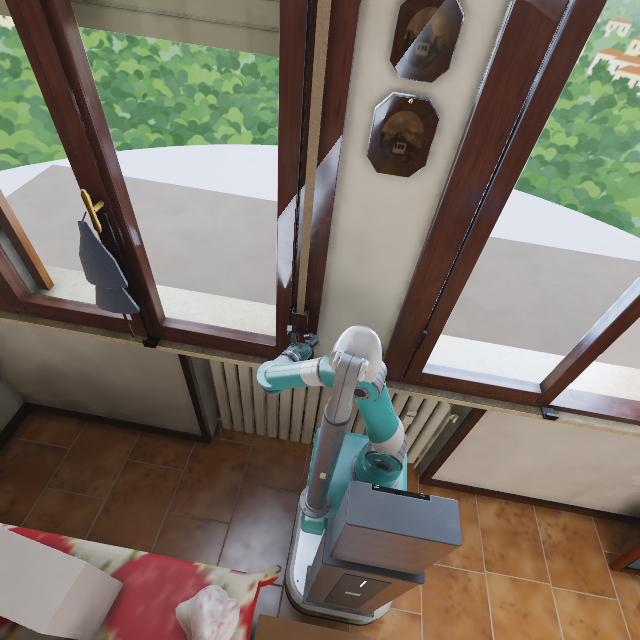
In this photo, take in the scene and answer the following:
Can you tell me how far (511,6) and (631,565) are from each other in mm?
2347

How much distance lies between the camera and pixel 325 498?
3.334ft

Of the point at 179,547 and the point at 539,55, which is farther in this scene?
the point at 179,547

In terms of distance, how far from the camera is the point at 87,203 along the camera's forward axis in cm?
92.8

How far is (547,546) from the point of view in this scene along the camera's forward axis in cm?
187.6

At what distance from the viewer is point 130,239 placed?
1.077m

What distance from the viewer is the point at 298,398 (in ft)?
5.456

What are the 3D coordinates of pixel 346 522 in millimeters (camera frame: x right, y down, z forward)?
(51, 391, 736)

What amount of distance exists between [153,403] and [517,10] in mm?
1896

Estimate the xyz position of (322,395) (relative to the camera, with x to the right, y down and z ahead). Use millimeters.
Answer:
(11, 322, 1622)

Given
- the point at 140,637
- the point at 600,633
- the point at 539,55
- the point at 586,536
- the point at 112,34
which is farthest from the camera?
the point at 112,34

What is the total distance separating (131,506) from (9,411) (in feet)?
2.721

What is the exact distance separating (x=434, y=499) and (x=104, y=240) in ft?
3.568

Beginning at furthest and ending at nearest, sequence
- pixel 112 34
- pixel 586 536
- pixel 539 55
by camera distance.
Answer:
pixel 112 34
pixel 586 536
pixel 539 55

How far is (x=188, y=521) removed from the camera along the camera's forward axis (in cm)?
180.5

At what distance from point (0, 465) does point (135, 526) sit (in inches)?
30.70

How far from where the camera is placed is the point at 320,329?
4.176 ft

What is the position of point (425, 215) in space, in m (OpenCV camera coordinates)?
(0.254, -0.252, 0.918)

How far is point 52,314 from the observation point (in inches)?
55.01

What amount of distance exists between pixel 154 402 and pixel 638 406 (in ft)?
6.575

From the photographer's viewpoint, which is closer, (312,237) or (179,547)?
(312,237)

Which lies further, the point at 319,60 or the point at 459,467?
the point at 459,467

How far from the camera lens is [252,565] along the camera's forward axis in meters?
1.710
